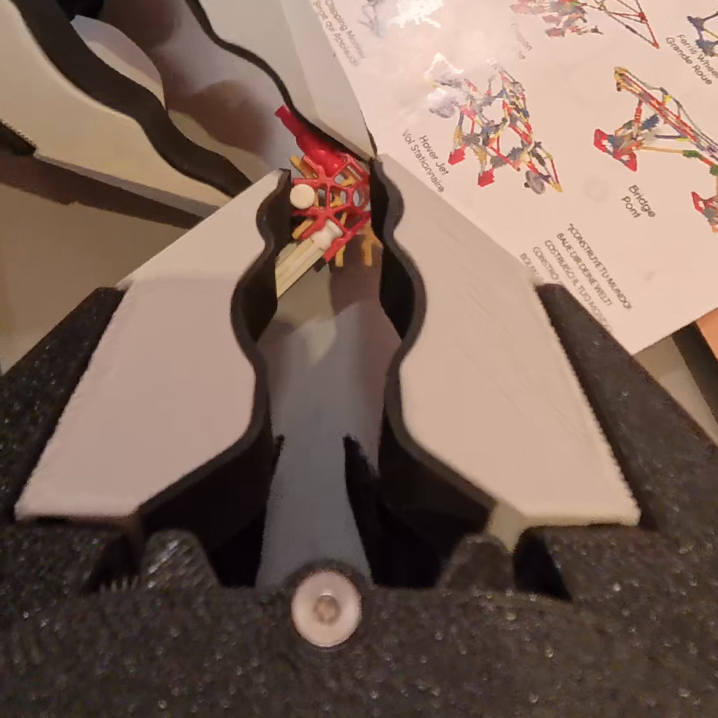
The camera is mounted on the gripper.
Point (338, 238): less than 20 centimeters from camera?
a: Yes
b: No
a
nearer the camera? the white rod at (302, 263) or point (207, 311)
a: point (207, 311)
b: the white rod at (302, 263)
a
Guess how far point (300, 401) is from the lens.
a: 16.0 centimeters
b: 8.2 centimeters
a
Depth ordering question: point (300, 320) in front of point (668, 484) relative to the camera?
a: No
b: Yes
a
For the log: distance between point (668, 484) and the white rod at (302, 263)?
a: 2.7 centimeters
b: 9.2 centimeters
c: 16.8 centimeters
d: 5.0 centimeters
b
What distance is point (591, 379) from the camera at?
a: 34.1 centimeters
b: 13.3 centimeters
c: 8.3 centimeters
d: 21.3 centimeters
c
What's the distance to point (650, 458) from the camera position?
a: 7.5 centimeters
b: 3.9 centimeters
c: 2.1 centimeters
a
